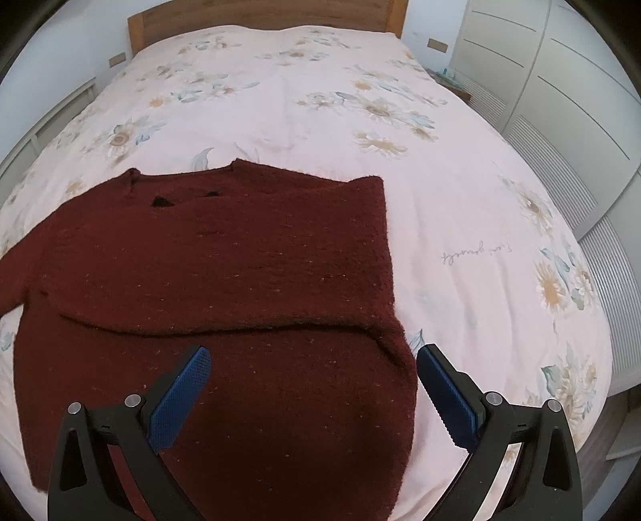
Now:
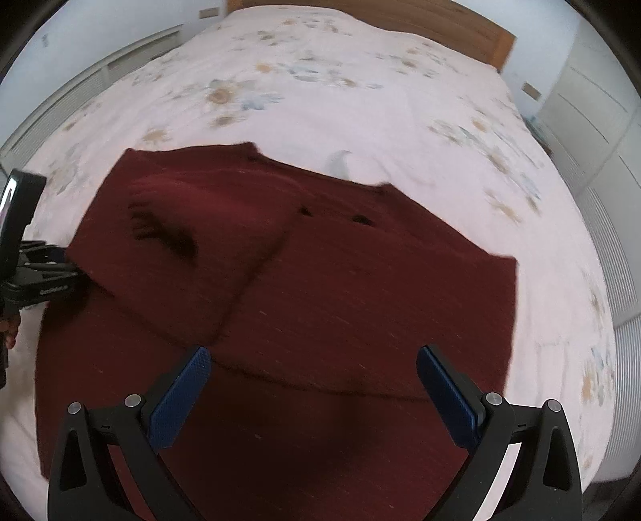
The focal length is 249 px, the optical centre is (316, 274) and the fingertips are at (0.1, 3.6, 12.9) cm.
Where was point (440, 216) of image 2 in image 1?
[293, 168]
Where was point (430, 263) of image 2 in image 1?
[274, 207]
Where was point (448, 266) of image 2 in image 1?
[293, 204]
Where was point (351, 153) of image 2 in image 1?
[214, 148]
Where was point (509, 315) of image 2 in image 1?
[377, 227]
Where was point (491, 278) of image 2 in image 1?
[347, 201]
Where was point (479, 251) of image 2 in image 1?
[334, 183]
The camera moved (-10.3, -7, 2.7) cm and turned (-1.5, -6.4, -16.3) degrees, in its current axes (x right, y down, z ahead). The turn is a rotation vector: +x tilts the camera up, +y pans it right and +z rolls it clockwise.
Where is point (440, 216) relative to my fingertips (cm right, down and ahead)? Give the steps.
In image 1: (293, 168)
Lens distortion: too large to triangulate
Estimated depth ≈ 26.5 cm
Right of the camera ≈ 14.9 cm
Down from the camera ≈ -6.9 cm
From the fingertips = (right, down, depth) - fingertips = (14.9, -6.9, 26.5) - (0.1, 3.6, 12.9) = (14.8, -10.5, 13.6) cm
Between the fingers? no
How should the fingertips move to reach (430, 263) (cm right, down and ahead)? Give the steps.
In image 1: (274, 207)
Lens distortion: too large to triangulate
Estimated depth ≈ 22.4 cm
Right of the camera ≈ 11.1 cm
Down from the camera ≈ -1.1 cm
From the fingertips = (right, down, depth) - fingertips = (11.1, -1.1, 22.4) - (0.1, 3.6, 12.9) = (11.0, -4.7, 9.5) cm
Between the fingers? no
